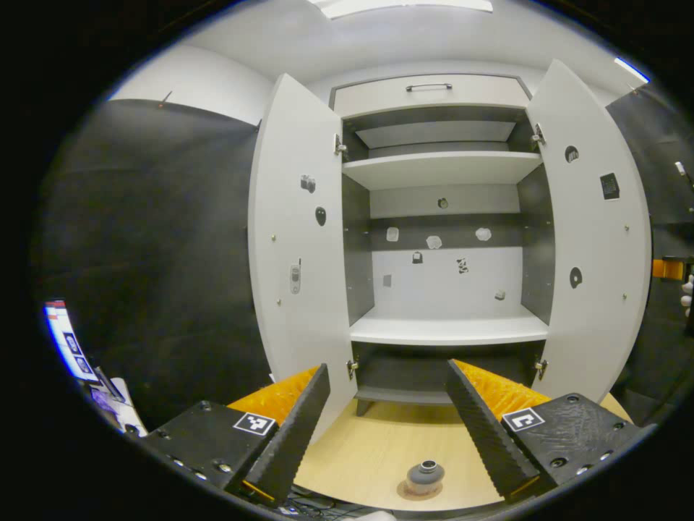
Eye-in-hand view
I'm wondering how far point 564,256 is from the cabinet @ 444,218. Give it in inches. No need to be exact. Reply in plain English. 16 in or so.
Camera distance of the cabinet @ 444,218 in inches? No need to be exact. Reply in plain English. About 25 in.
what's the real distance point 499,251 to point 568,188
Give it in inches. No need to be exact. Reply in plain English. roughly 15 in
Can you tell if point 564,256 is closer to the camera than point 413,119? yes
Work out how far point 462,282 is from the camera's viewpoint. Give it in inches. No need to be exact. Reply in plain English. It's 25 in away.
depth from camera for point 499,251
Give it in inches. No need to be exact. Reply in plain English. 23 in.
